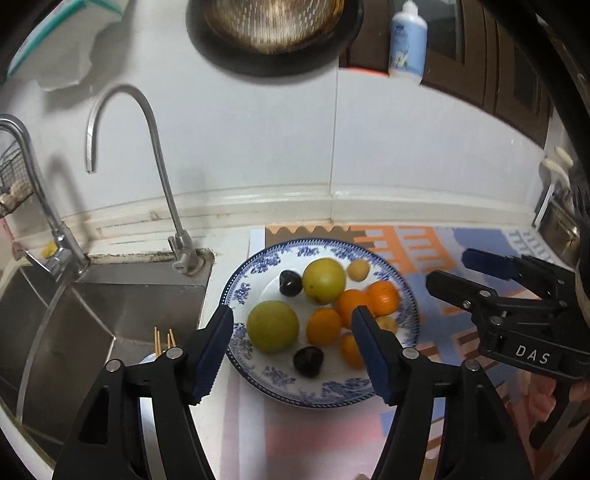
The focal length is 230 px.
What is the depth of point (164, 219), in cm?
35.1
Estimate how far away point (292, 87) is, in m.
0.249
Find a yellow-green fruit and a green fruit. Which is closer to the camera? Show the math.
Yellow-green fruit: at (324, 277), depth ≈ 22.6 cm
Green fruit: at (273, 324), depth ≈ 18.8 cm
Depths: 18.8 < 22.6
Answer: green fruit
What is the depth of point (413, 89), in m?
0.244
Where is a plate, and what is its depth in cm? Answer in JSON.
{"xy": [341, 385], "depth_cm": 17.0}
